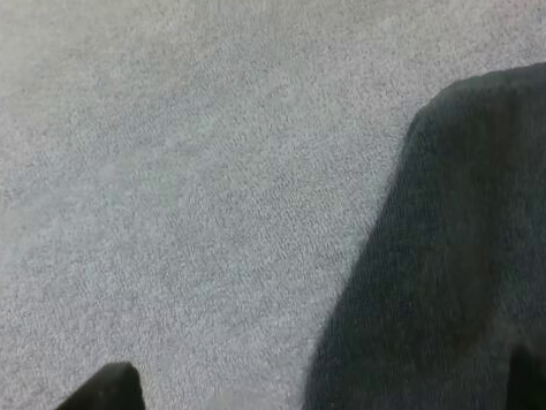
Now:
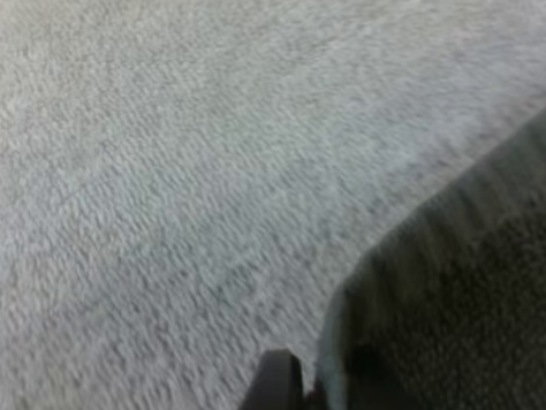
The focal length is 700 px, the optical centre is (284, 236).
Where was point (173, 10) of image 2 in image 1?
out of view
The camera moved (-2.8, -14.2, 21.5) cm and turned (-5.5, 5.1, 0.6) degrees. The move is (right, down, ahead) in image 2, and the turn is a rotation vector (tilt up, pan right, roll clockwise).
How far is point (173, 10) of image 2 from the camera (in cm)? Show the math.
Same point in image 1: out of view, so can't triangulate
Depth ≈ 24.1 cm
